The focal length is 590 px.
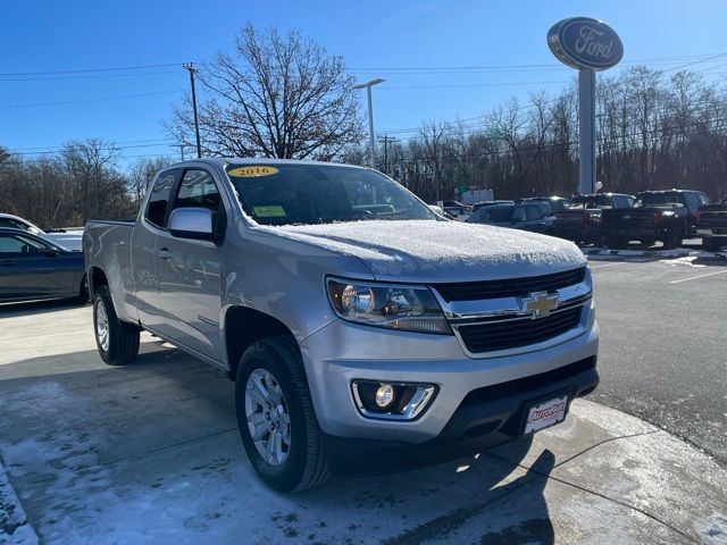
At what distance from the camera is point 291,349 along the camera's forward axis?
9.89 ft

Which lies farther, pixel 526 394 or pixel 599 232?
pixel 599 232

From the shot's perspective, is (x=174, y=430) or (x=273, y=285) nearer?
(x=273, y=285)

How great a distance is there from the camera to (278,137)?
80.8ft

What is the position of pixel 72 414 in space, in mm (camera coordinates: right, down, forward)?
(-2276, 1113, 4590)

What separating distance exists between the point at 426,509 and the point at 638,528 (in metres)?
1.03

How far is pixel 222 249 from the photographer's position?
363 cm

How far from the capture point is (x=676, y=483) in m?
3.33

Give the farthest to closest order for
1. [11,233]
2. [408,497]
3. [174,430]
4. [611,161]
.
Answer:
[611,161] > [11,233] > [174,430] > [408,497]

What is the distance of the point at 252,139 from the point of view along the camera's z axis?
24.9 metres

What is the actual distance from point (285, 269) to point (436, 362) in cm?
93

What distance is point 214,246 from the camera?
3.72 meters

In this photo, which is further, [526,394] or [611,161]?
[611,161]

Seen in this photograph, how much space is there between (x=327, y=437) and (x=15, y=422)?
303cm

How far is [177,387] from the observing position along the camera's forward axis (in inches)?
206

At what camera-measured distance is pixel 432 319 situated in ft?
8.74

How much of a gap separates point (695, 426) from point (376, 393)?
9.06 feet

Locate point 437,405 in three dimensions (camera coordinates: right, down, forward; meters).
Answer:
(0.33, 0.60, 2.62)

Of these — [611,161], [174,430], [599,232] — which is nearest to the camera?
[174,430]

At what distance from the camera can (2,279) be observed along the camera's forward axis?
34.1 feet

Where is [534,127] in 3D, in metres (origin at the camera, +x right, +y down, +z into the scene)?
(17.55, -14.86, 60.31)

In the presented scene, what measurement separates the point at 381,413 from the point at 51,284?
33.0 ft

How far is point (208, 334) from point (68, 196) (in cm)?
5500
